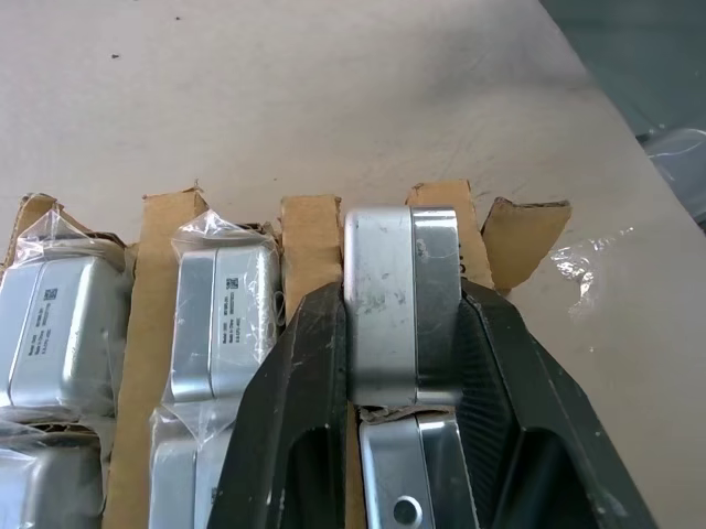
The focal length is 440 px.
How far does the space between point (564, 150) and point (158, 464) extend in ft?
0.646

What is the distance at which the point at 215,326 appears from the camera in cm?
10.6

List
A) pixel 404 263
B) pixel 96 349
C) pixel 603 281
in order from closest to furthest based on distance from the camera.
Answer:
pixel 404 263 < pixel 96 349 < pixel 603 281

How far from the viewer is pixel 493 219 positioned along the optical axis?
12.5 cm

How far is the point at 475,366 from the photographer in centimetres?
7.1

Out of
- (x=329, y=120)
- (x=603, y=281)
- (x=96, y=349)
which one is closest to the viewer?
(x=96, y=349)

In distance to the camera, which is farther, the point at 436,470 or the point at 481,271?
the point at 481,271

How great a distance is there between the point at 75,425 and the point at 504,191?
169mm

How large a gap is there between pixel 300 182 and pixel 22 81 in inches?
5.46

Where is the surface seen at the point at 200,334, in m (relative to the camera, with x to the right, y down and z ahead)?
(-0.038, 0.016, 0.106)

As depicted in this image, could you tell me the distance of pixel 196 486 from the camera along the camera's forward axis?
0.091 meters

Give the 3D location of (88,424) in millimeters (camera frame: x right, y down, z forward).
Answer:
(-63, 37, 101)

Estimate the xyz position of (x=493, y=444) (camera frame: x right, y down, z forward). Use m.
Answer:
(0.021, 0.027, 0.064)

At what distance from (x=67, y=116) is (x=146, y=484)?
16.5 centimetres

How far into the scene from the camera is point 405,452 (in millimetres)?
93

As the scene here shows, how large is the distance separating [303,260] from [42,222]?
75 millimetres

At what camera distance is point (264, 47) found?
0.700 feet

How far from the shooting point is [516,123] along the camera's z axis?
0.201 metres

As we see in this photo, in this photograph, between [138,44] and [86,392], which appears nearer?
[86,392]

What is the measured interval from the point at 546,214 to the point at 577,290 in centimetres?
5.6

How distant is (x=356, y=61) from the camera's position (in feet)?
0.700

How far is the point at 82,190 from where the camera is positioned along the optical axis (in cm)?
16.9

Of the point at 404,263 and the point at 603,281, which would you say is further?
the point at 603,281
